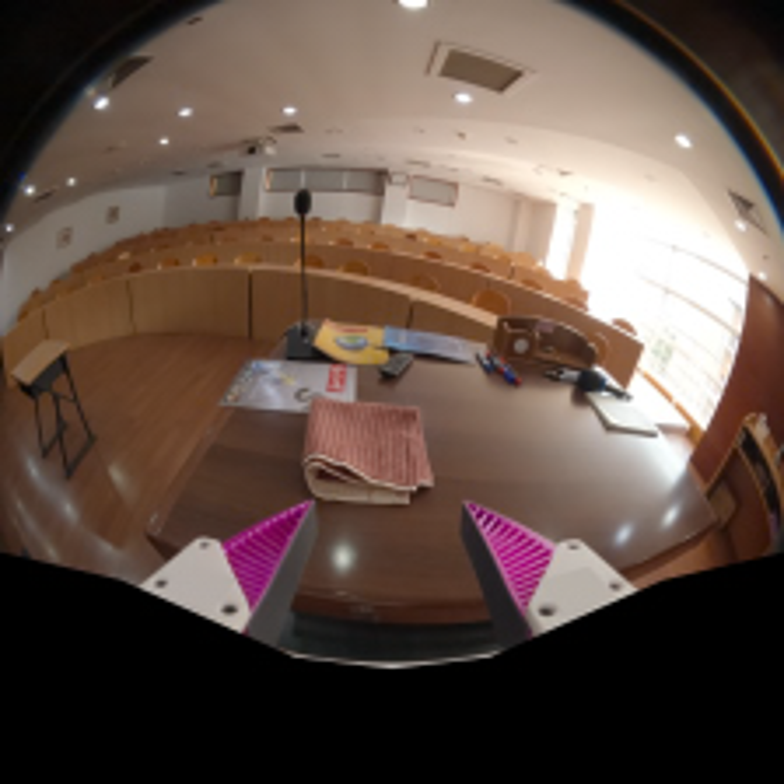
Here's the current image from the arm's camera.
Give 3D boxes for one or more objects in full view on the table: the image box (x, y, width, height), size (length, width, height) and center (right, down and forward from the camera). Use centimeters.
- folded red towel: [304, 399, 130, 105]; [19.5, 17.8, 6.2]; [-3.5, 8.6, 47.6] cm

